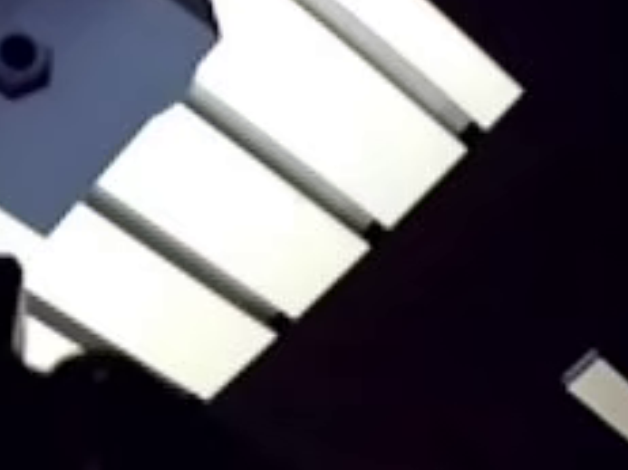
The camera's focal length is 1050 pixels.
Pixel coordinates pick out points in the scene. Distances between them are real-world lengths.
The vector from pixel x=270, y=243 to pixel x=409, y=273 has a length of 1.22 m.
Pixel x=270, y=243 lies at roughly 0.37 m from the camera.
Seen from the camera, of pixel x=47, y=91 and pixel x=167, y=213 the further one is pixel x=167, y=213.
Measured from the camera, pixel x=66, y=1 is 0.24 m away.
